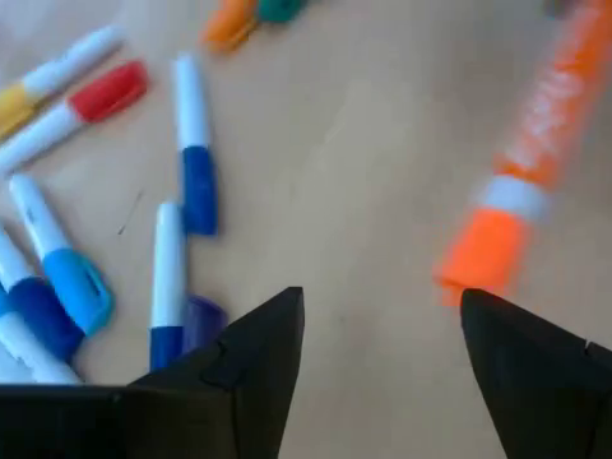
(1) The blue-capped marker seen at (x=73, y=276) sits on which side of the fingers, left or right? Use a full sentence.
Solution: The blue-capped marker seen at (x=73, y=276) lies to the gripper's left.
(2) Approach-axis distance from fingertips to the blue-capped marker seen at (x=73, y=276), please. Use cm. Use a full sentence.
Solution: The blue-capped marker seen at (x=73, y=276) lies ahead of the gripper tips, along the gripper axis, by 4.5 centimetres.
